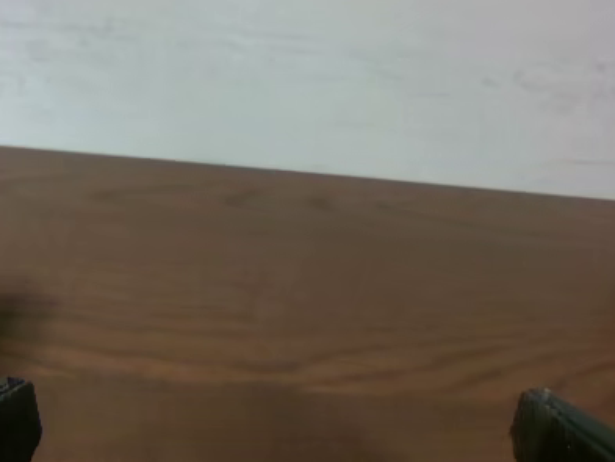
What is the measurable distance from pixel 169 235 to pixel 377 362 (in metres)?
0.220

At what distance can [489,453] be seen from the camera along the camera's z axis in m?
0.304

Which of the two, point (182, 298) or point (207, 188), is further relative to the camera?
point (207, 188)

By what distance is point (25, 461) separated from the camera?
3.57 inches

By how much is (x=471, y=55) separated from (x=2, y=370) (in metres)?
0.529

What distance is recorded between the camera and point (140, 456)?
0.867 feet

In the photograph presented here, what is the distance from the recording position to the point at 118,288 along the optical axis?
380 millimetres

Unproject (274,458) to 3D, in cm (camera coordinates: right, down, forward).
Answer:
(-1.8, 12.5, 27.7)

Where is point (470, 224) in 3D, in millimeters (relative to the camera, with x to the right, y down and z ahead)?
(175, -6, 565)

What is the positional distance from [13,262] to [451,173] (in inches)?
19.32

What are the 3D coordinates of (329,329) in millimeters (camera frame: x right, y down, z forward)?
(16, 73, 378)

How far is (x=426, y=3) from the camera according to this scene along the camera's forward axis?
53.0 cm

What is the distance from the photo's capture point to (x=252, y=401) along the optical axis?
30.8 centimetres

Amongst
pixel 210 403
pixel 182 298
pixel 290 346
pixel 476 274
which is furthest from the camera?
pixel 476 274

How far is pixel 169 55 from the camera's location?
1.734 feet

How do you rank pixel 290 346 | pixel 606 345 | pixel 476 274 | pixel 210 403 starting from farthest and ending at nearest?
pixel 476 274
pixel 606 345
pixel 290 346
pixel 210 403

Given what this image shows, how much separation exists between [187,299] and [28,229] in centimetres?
17.0

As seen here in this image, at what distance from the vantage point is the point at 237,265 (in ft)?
1.415

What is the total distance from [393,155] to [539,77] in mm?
178

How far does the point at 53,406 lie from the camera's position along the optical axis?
281mm

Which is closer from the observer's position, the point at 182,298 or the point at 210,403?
the point at 210,403

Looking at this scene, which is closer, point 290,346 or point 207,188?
point 290,346

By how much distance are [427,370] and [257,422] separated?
129mm
